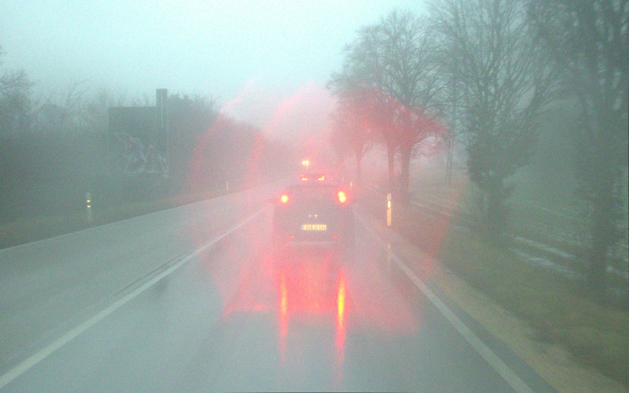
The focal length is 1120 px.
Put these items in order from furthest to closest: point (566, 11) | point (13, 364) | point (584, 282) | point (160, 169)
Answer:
point (160, 169), point (584, 282), point (566, 11), point (13, 364)

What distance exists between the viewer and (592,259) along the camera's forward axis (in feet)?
75.4

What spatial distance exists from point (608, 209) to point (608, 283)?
1472 millimetres

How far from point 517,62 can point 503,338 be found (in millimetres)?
23018

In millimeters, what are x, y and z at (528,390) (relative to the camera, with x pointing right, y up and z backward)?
(1577, -1430, -8180)

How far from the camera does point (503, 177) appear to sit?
35.3 m

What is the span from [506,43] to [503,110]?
3268mm

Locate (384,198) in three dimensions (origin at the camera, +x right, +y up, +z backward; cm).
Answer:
(217, -18, -3405)

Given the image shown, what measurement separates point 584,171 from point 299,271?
20.5 feet

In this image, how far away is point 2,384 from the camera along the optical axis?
26.9 ft

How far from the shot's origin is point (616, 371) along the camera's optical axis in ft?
29.7

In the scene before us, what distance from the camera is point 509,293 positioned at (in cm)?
1463

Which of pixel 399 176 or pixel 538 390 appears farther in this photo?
pixel 399 176

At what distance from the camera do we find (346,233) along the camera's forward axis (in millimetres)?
21399

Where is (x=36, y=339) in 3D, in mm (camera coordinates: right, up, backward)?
(-2534, -1346, -10323)

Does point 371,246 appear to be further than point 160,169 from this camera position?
No

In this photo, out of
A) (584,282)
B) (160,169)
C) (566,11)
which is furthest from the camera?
(160,169)

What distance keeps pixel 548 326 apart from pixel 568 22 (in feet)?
31.0

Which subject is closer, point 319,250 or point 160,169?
point 319,250

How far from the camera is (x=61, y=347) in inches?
393

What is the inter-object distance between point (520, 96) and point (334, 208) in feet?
49.4

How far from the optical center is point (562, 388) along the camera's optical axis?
27.4ft

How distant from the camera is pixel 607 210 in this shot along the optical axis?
22.7 meters
